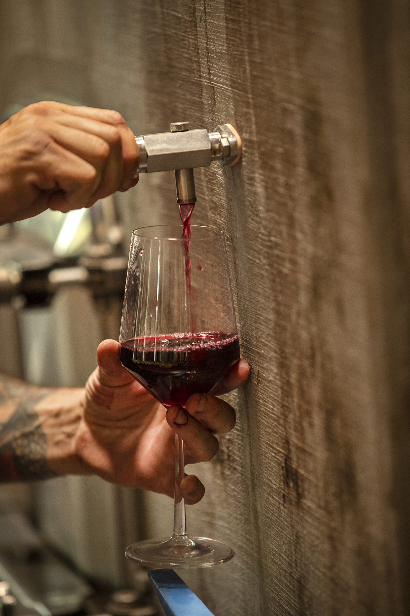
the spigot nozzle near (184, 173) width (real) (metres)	0.013
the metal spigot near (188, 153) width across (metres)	0.056
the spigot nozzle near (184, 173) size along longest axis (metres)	0.058
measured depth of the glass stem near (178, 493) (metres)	0.717
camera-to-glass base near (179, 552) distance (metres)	0.694
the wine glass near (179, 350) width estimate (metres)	0.081
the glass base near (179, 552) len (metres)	0.077
